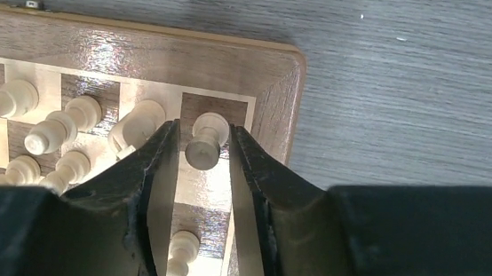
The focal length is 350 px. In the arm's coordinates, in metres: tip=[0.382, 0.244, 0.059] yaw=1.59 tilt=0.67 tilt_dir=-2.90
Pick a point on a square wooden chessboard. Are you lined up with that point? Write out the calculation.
Square wooden chessboard: pixel (117, 62)
Going straight down, the gripper lands at: (202, 133)
Error right in the image ~ -0.043 m
Error up in the image ~ 0.027 m
Image right, in the arm's axes = (cos(yaw), sin(yaw)) = (cos(1.59), sin(1.59)) = (-0.019, 1.000)
Image up, in the arm's axes = (-sin(yaw), cos(yaw)) = (-1.000, -0.019)
Move = error right * image right + error up * image up = -0.043 * (-0.019, 1.000) + 0.027 * (-1.000, -0.019) = (-0.026, -0.044) m
New position = tip + move = (0.382, 0.244) + (-0.026, -0.044) = (0.356, 0.200) m
Length of the move = sqrt((-0.026)**2 + (-0.044)**2) = 0.051 m
Lined up (within 0.02 m)? 0.051 >= 0.02, so no
